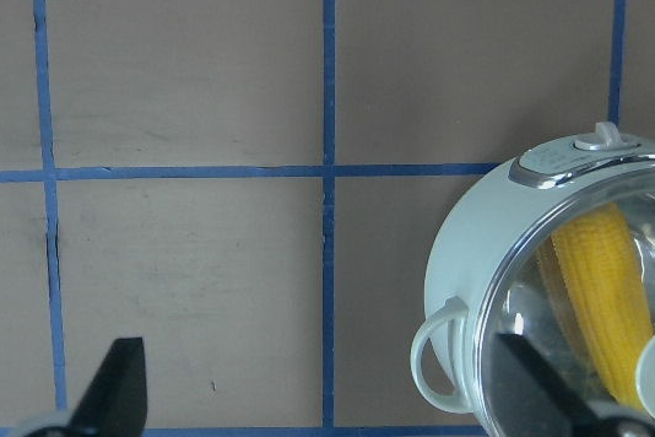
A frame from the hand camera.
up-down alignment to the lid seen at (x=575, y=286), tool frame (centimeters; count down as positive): 7.4
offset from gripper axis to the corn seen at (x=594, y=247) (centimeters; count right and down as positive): 21.5, 3.9
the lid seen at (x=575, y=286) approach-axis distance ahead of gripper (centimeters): 24.9
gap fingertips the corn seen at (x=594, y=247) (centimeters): 31.9
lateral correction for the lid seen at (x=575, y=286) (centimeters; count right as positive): 21.3
